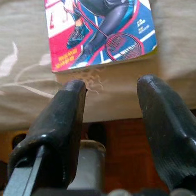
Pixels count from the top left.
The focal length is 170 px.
**Question:** which is deeper pixel column 67, row 85 or the bedsheet at column 22, row 49
**Answer:** The bedsheet at column 22, row 49

**Question:** quick check: pixel column 48, row 185 or pixel column 11, row 60 closer to cam?
**Answer:** Pixel column 48, row 185

**Question:** Pixel column 62, row 101 — depth?
**Answer:** Approx. 6.8 centimetres

